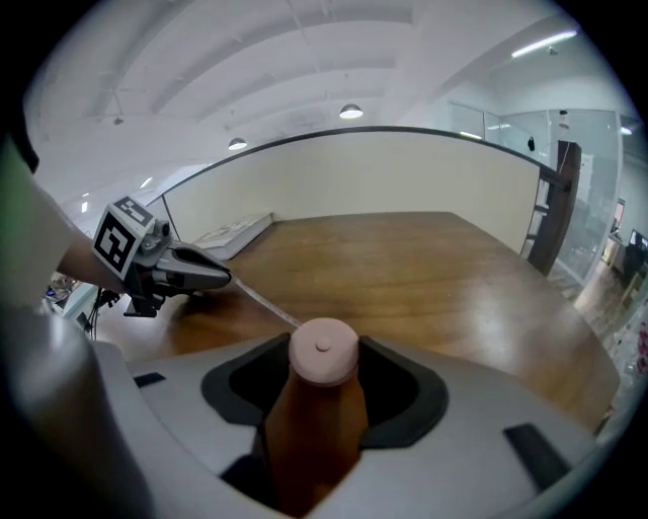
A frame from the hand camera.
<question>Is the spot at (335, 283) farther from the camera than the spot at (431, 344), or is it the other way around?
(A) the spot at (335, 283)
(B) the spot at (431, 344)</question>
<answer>(A) the spot at (335, 283)</answer>
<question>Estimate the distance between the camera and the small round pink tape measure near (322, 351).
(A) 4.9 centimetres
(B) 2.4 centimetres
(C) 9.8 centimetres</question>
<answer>(C) 9.8 centimetres</answer>
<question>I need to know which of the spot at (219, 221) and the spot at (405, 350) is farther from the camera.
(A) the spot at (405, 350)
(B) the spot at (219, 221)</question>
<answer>(B) the spot at (219, 221)</answer>
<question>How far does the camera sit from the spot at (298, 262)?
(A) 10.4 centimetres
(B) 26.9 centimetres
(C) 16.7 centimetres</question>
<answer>(B) 26.9 centimetres</answer>
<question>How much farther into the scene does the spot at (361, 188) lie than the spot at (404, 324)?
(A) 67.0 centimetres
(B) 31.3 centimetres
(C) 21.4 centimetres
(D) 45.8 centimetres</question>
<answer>(B) 31.3 centimetres</answer>
